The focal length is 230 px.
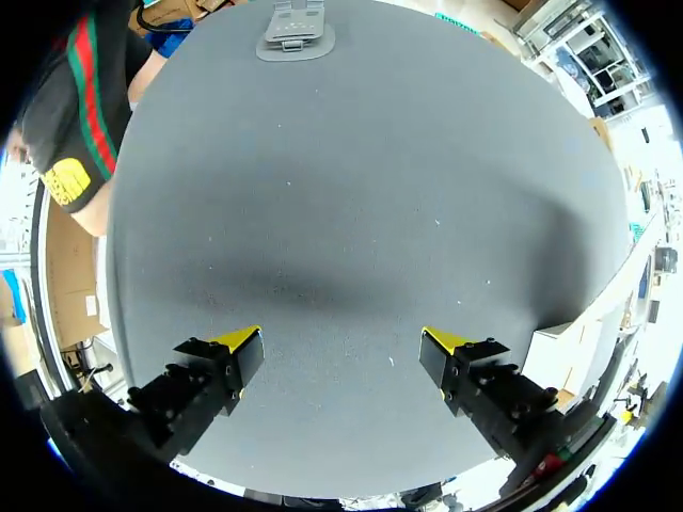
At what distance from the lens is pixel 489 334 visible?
0.558 ft

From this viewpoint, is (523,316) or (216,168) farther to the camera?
(523,316)

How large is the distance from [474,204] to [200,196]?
0.745 feet

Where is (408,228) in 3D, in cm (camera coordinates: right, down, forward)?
(4.8, -1.6, 16.3)

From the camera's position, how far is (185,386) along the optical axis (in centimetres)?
4.8

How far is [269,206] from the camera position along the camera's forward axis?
154 millimetres

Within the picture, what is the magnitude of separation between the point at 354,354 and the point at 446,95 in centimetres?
25.3

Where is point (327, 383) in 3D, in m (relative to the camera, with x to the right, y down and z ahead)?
(-0.013, 0.106, 0.157)

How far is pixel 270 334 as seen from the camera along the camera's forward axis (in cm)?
15.3

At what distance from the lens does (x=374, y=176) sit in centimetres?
16.1

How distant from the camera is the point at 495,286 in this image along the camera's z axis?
17.1cm

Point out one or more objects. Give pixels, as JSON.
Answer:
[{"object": "grey metal phone stand", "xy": [296, 30]}]

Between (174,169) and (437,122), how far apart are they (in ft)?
0.77

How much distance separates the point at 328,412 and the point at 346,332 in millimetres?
80

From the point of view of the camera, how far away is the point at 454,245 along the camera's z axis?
0.17 metres

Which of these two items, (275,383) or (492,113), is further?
(492,113)

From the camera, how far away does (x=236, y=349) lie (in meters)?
0.08
